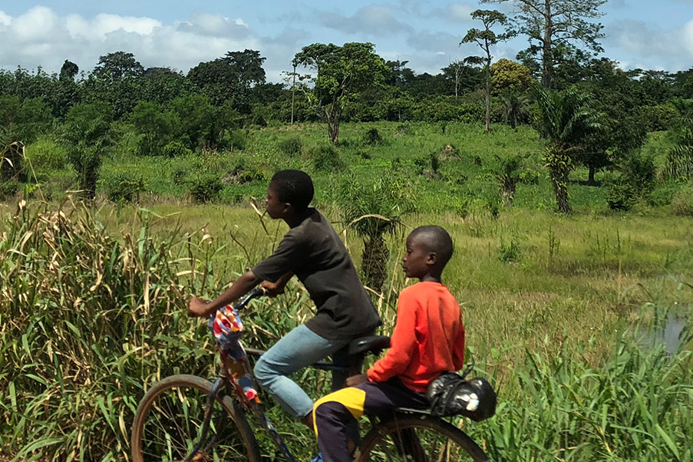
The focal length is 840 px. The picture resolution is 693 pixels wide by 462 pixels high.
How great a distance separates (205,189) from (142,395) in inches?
826

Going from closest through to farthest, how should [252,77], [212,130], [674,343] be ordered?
[674,343]
[212,130]
[252,77]

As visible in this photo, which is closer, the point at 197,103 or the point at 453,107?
the point at 197,103

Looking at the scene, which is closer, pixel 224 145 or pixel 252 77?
pixel 224 145

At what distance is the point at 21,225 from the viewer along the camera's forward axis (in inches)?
185

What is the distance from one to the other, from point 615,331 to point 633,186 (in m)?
23.2

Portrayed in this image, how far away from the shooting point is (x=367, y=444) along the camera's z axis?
312 centimetres

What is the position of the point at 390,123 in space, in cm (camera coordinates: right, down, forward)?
(260, -638, 4996)

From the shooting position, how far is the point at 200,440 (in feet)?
11.5

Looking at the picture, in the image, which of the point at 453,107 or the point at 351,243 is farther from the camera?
the point at 453,107

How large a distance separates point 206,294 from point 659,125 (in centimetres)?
4673

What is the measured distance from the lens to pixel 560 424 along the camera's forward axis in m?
3.62

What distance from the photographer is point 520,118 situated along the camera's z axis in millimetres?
50435

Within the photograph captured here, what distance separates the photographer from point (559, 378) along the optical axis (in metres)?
4.08

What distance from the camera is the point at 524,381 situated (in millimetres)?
3922

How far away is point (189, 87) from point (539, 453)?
5657 cm

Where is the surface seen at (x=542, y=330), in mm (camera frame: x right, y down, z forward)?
(2092, 1058, 8991)

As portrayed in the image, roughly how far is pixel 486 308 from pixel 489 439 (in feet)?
24.2

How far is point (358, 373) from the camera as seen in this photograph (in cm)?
329

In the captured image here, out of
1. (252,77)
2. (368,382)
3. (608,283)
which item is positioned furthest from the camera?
(252,77)

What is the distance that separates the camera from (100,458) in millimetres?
3878

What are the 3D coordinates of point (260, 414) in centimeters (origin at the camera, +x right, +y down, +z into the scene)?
(-34, 72, 331)

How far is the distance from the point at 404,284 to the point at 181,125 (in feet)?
112
